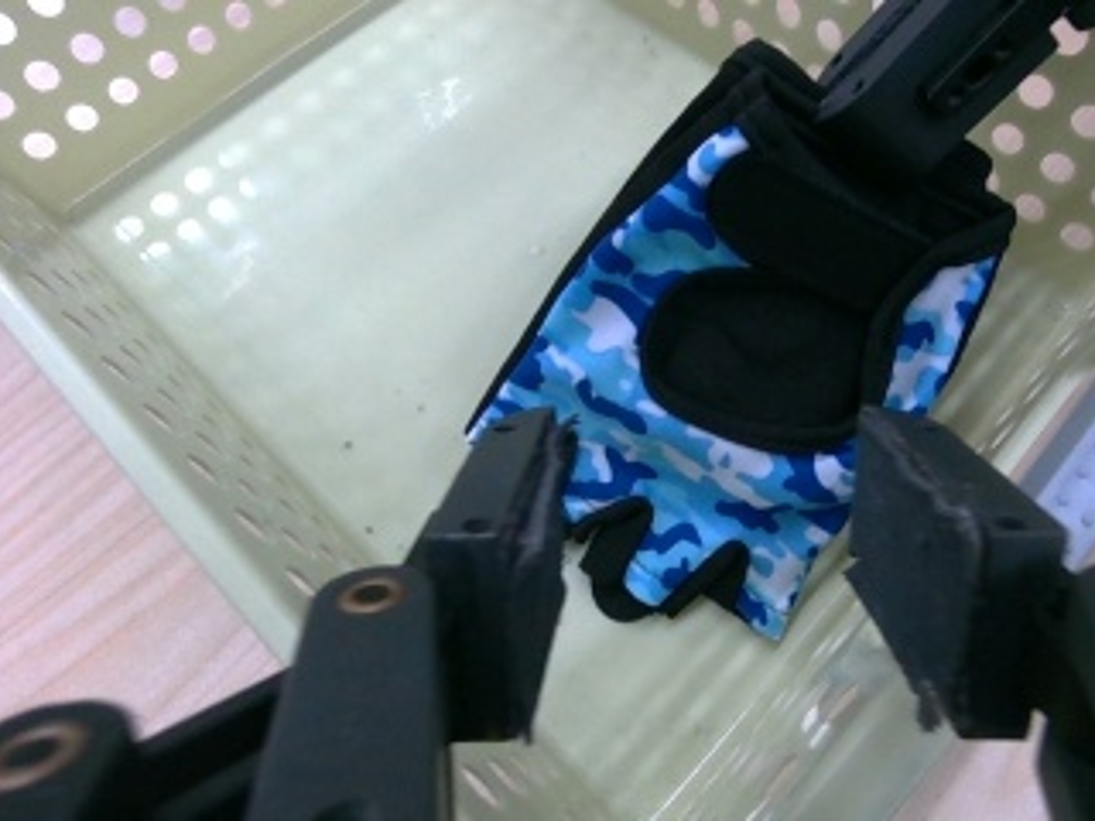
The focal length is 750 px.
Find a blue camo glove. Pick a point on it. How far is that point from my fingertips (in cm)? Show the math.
Where the fingertips would meet: pixel (713, 460), depth: about 11.4 cm
Blue camo glove: pixel (764, 302), depth: about 16.3 cm
Forward = object depth - fingertip depth = 16.3 - 11.4 = 4.9 cm
Right of the fingertips: about 1.5 cm
Down from the fingertips: about -3.1 cm
Total distance = sqrt(forward^2 + right^2 + down^2) = sqrt(4.9^2 + 1.5^2 + (-3.1)^2) = 6.0 cm
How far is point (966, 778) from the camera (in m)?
0.172
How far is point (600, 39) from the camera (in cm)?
27.2
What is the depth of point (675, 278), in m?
0.162
